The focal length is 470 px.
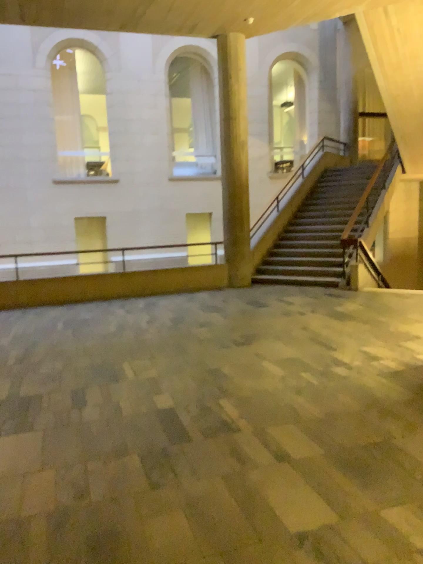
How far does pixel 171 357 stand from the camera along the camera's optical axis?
4.94 m

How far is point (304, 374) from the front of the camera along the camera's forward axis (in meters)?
4.35

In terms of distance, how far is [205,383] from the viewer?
4203 millimetres

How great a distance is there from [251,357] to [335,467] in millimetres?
2152

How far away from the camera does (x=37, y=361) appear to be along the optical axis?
190 inches

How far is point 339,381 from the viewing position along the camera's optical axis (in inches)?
163

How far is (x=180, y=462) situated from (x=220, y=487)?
1.19ft

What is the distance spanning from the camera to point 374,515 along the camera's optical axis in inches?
92.2

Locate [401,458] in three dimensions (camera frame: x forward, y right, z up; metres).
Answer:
(2.85, 1.15, -1.10)

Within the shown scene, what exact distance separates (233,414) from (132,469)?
0.97m

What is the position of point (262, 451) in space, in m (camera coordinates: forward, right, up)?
(2.99, 0.33, -1.12)

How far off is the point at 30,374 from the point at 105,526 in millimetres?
2491

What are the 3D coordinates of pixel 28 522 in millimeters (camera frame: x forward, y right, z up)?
(2377, -917, -1242)

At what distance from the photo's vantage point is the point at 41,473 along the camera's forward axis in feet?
9.27

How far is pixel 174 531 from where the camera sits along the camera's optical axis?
229cm

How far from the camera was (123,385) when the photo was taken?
13.8 ft
